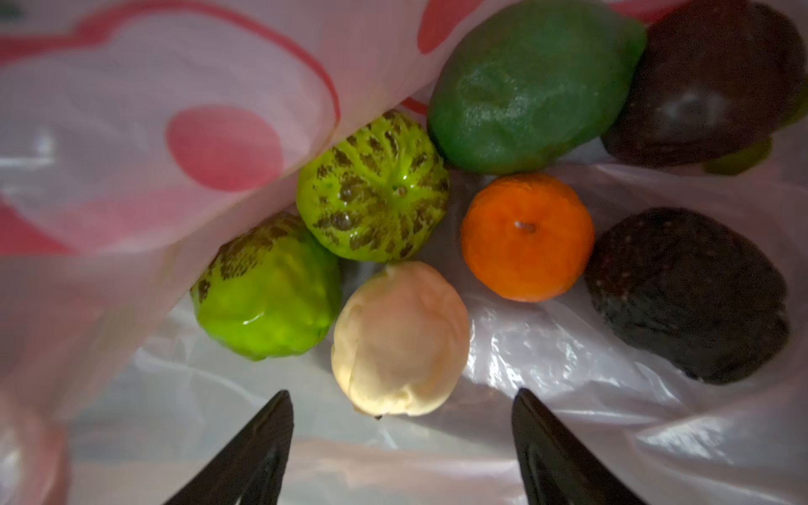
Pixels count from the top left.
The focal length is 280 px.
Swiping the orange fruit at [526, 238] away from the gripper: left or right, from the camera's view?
right
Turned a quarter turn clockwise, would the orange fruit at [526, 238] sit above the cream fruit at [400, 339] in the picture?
no
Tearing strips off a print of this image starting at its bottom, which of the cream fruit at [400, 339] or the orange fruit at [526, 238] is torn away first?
the cream fruit
